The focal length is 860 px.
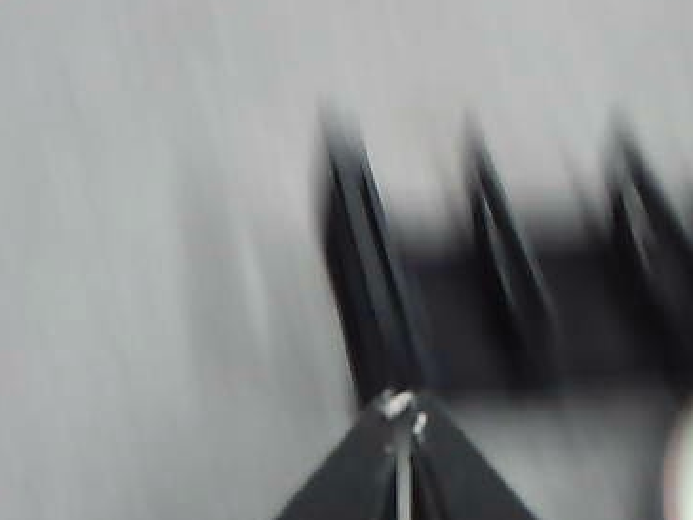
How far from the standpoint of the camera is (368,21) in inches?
24.98

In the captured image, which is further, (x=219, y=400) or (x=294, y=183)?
(x=294, y=183)

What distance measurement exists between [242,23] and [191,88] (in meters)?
0.086

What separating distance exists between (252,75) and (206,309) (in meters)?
0.207

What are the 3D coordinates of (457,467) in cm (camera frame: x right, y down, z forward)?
(1.3, 2.3, 9.8)

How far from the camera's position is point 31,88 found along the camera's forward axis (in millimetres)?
541

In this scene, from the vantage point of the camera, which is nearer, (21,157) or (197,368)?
(197,368)

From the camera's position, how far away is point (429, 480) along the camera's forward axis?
0.097 meters

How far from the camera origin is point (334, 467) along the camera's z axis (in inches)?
3.95

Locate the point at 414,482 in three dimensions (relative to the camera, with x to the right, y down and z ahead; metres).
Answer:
(0.008, 0.027, 0.108)

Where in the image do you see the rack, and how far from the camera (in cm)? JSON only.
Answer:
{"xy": [676, 271], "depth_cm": 43.2}

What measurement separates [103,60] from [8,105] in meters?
0.072

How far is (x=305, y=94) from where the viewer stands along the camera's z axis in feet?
1.862

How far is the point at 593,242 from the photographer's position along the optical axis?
1.571ft

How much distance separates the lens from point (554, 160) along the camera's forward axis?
54.4cm

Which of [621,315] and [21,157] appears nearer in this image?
[621,315]

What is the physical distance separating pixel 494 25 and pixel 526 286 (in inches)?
13.60

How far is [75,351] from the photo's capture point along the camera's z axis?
1.334ft
